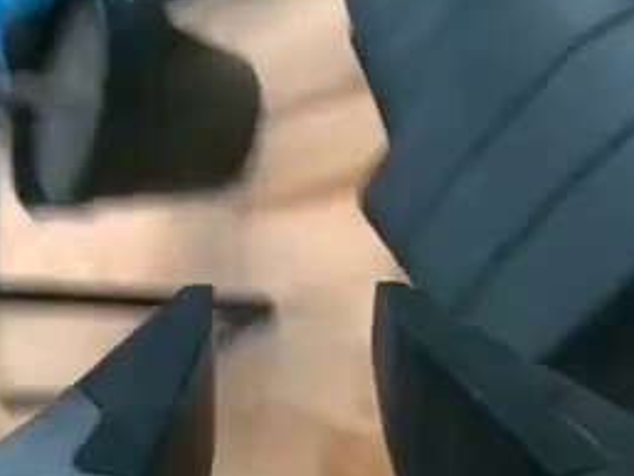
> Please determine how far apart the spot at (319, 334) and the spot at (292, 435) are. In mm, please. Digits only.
48
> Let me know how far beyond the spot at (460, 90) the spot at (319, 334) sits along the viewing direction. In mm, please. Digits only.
169
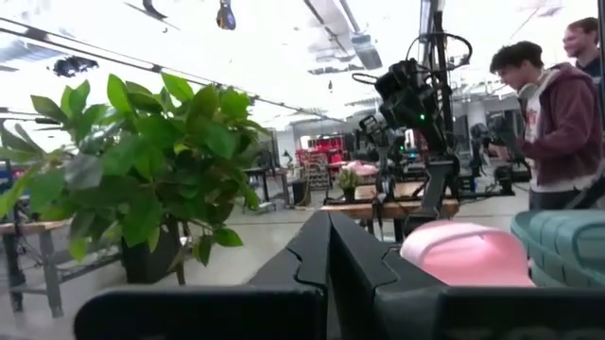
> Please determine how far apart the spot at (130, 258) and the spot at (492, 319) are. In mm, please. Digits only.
3959
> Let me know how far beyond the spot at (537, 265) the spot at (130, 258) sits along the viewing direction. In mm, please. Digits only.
3027
